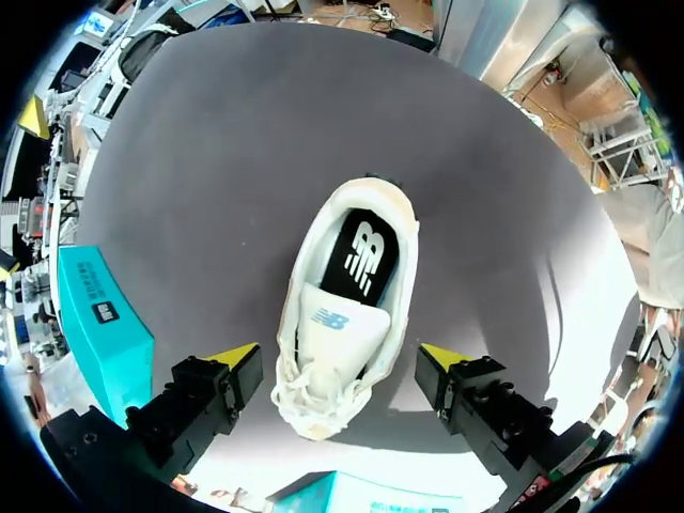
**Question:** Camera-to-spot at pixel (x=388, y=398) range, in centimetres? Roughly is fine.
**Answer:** 25 cm.

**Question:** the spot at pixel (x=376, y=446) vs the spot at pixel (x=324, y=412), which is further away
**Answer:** The spot at pixel (x=376, y=446).

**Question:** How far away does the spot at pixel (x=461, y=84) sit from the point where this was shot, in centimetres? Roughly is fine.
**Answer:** 20 cm.

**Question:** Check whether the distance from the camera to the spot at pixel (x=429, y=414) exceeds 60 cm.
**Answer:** No.

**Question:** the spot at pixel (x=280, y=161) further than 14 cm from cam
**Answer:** Yes.

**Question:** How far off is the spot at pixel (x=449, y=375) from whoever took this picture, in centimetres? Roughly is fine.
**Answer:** 7 cm.

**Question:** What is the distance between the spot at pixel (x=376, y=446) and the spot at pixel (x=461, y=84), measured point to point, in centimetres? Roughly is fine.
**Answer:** 53 cm.

